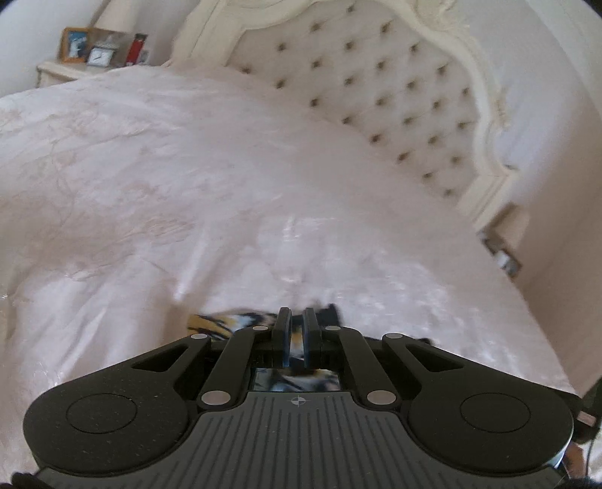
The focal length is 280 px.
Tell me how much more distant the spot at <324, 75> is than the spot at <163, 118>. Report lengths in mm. roughly 519mm
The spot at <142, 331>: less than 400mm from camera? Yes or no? yes
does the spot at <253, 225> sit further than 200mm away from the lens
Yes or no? yes
